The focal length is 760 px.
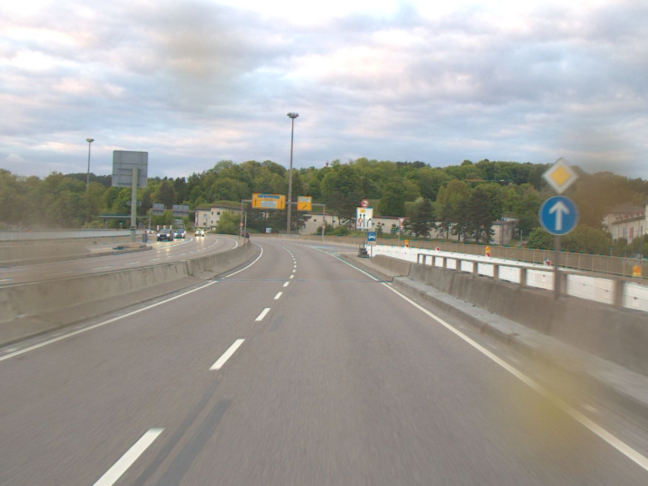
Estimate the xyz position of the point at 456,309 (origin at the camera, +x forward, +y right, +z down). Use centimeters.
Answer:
(1656, 292, 139)

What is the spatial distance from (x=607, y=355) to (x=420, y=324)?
5841 millimetres

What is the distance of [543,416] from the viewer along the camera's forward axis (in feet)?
22.6

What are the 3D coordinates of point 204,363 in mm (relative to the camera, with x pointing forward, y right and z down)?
(9807, -1539, 1484)

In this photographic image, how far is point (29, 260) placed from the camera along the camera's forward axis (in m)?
37.7

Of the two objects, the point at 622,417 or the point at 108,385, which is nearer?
the point at 622,417

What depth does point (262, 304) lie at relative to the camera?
19.5 m

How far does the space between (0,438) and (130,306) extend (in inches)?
476

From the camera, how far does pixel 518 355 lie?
1076cm

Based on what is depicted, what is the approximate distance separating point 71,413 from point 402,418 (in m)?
3.02

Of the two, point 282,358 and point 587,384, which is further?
point 282,358

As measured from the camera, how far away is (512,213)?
11898 mm

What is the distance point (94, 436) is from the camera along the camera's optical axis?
6.13 meters

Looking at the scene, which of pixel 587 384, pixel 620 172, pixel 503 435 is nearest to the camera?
pixel 503 435

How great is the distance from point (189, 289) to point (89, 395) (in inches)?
691

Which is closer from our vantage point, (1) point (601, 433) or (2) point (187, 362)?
(1) point (601, 433)

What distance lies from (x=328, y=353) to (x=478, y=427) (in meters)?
4.62

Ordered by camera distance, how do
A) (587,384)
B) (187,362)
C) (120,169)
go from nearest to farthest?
(587,384) → (187,362) → (120,169)

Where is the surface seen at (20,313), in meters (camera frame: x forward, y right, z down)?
(13.51, -5.32, 1.17)

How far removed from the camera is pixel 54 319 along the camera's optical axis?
46.1 feet

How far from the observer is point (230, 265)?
1684 inches

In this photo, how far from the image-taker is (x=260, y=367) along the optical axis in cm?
961

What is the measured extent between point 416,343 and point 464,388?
3.64m
